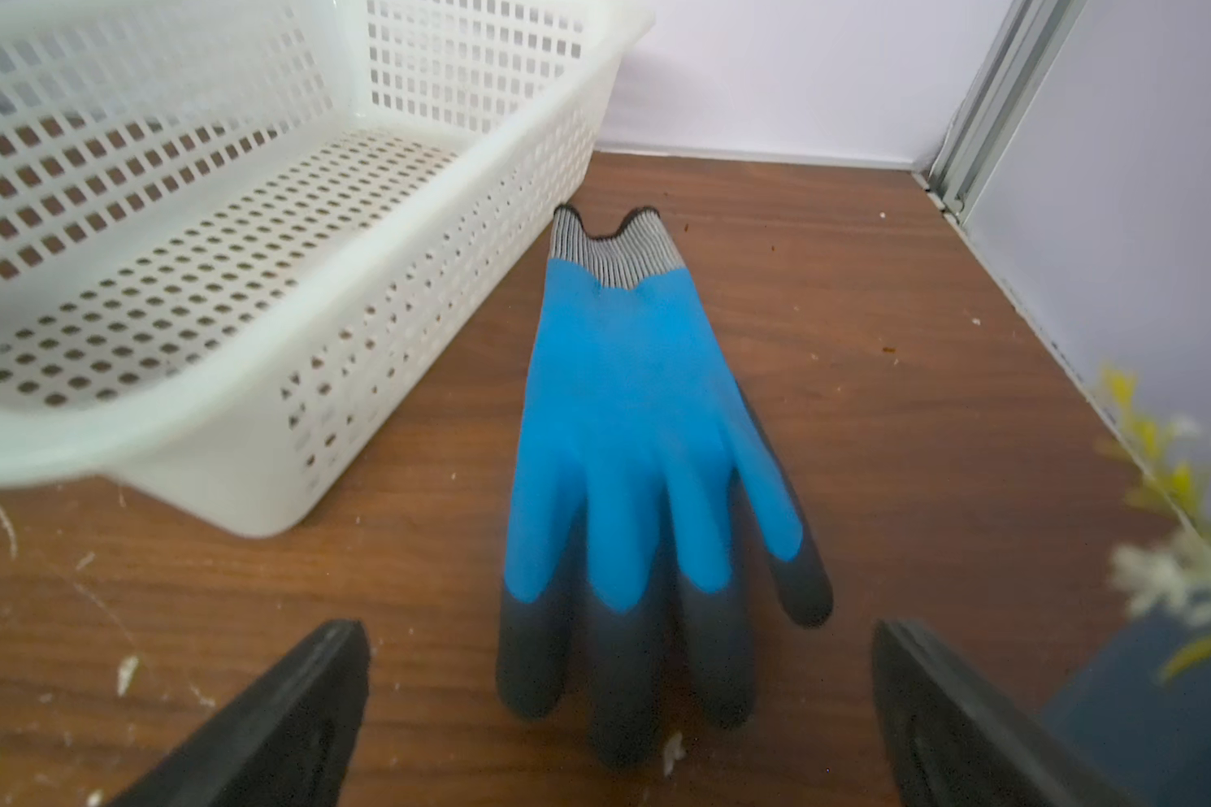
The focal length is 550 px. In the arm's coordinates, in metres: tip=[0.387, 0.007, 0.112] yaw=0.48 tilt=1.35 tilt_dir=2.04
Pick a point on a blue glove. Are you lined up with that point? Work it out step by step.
Blue glove: pixel (627, 399)
Where the gripper would land if lowered vertically: (562, 804)
Error right in the image ≈ 0.020 m
Error up in the image ≈ 0.111 m
Image right, in the arm's axes = (cos(yaw), sin(yaw)) = (cos(0.48), sin(0.48)) = (0.887, 0.462)
Image up, in the arm's axes = (-sin(yaw), cos(yaw)) = (-0.462, 0.887)
Move = error right × image right + error up × image up = 0.020 × (0.887, 0.462) + 0.111 × (-0.462, 0.887) = (-0.034, 0.108) m
Goal = tip + move = (0.387, 0.007) + (-0.034, 0.108) = (0.353, 0.115) m
Length of the move = √((-0.034)² + 0.108²) = 0.113 m
Lined up (within 0.02 m)? 0.113 ≥ 0.02, so no
